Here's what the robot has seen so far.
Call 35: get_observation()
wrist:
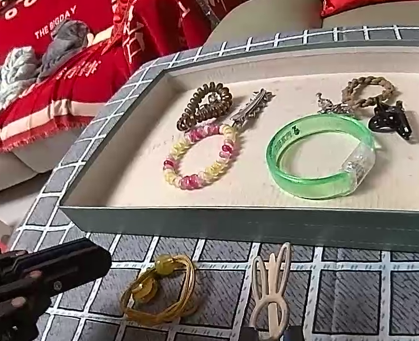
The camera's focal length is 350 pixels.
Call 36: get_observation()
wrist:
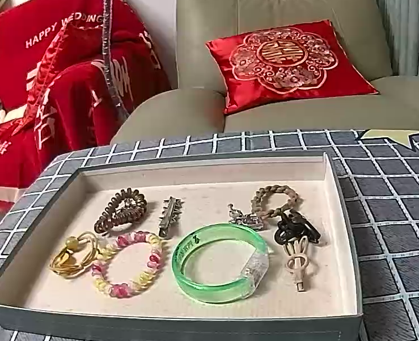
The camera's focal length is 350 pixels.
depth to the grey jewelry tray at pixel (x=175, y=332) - 198 mm
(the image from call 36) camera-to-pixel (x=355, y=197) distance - 327 mm
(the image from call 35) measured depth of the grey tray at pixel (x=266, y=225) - 191 mm
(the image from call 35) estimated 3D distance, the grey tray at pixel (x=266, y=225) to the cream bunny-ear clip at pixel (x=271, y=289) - 60 mm
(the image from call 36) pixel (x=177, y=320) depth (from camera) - 190 mm
